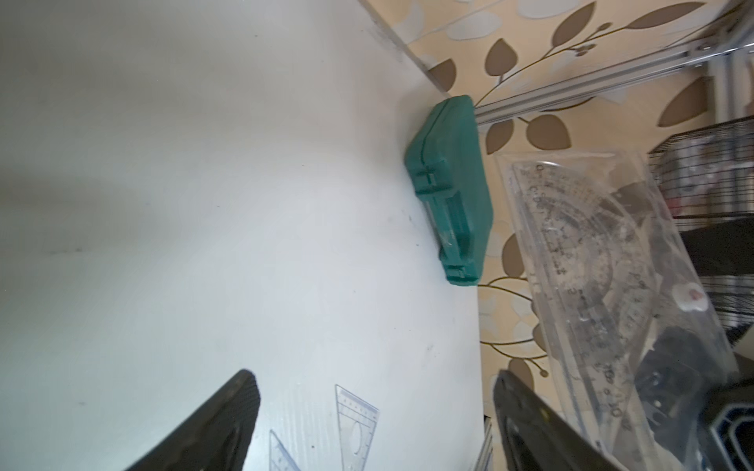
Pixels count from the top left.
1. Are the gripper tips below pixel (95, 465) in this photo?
no
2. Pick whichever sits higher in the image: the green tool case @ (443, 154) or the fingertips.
the green tool case @ (443, 154)
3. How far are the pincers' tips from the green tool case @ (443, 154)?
about 10.9in
